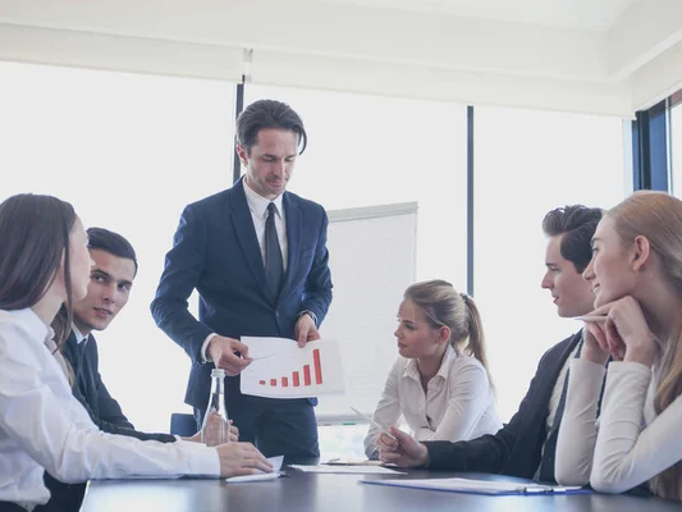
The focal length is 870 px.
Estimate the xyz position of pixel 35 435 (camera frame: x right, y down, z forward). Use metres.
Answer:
(-0.48, 0.28, 1.35)

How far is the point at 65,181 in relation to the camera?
14.6 feet

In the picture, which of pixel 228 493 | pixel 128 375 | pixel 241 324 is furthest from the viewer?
pixel 128 375

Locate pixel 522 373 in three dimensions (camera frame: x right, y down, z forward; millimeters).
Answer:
(1015, 654, 4867)

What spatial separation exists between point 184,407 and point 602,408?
3.21 metres

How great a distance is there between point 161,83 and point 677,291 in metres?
3.68

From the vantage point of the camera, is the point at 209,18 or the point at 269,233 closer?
the point at 269,233

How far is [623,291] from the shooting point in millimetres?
1546

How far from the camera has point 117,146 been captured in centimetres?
454

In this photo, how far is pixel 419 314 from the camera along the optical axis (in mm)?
2952

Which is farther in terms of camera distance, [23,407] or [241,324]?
[241,324]

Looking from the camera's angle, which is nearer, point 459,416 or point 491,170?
point 459,416

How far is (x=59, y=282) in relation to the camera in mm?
1657

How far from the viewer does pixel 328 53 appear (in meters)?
4.64

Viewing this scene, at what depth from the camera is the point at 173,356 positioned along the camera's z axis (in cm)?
437

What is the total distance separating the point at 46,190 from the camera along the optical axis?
4402 mm

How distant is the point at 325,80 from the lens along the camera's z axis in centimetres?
473

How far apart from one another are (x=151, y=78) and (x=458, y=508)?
4.02 metres

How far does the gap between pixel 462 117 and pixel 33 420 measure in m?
4.06

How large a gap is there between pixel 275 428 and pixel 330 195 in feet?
8.26

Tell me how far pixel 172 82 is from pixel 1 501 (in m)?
3.57

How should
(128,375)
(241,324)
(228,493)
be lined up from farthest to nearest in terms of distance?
1. (128,375)
2. (241,324)
3. (228,493)

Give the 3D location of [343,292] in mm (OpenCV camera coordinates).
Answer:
(13, 189, 4508)
